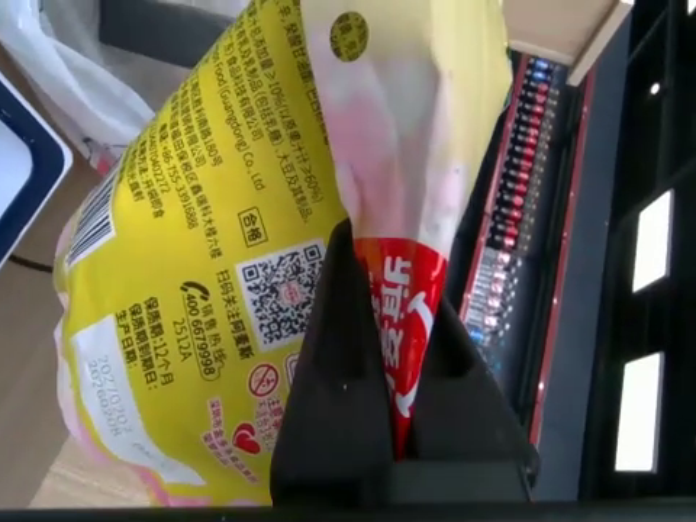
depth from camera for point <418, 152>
6.7 centimeters.
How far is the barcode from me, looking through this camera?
13.2 centimeters.
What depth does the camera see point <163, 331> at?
11.7 centimeters.
